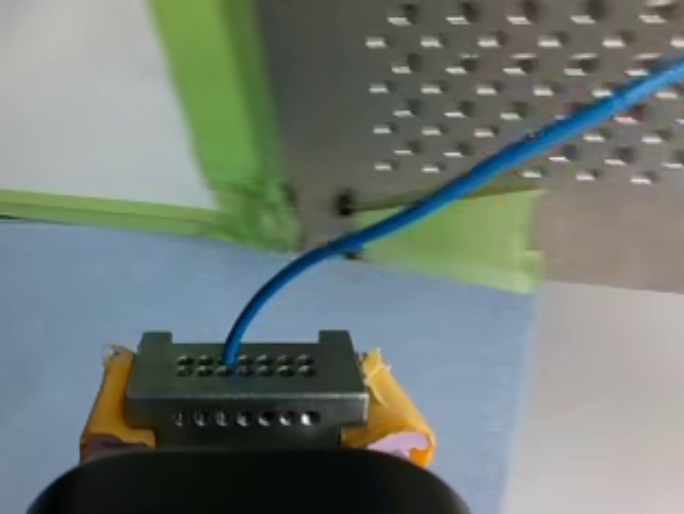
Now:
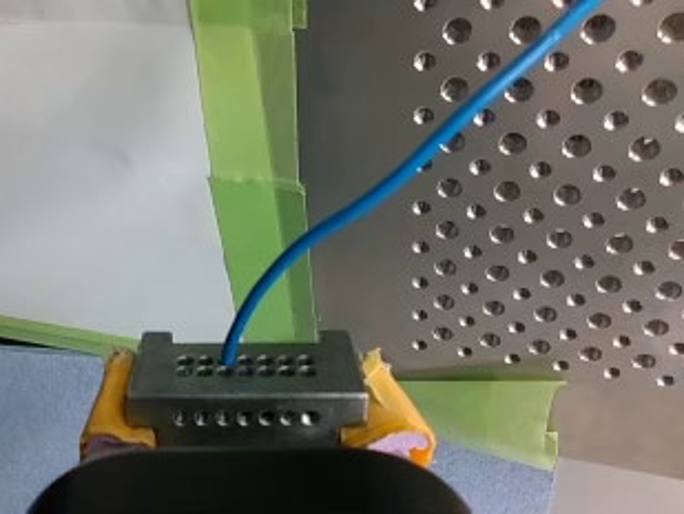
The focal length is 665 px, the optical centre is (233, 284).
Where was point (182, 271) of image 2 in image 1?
[131, 107]
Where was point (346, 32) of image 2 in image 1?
out of view
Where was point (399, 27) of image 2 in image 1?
out of view
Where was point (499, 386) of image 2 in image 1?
[475, 203]
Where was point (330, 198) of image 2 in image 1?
out of view
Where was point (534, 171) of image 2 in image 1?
out of view
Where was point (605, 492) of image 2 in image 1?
[585, 319]
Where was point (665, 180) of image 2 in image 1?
out of view
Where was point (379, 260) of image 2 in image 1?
[342, 65]
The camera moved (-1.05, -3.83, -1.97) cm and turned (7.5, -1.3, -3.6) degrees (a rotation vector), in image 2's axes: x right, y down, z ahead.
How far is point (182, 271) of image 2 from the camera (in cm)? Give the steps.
Match in image 1: (131, 107)
Lens distortion: small
With the camera's turn undone = (131, 107) rotated by (-7.5, 1.3, 3.6) degrees = (157, 193)
Shift in y = 193 - 271 = -78 px
Pixels from centre = 193 - 284 = -91 px
Depth = (focal length × move down - pixels from centre × move ahead) / shift = (665 × (-3.83) - (-91) × (-1.97)) / (-78) = (-2546.95 - 179.27) / (-78) = -2726.22 / (-78) = 35.0 cm
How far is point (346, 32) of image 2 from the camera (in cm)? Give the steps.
Match in image 1: out of view, so can't triangulate
Depth ≈ 23.0 cm
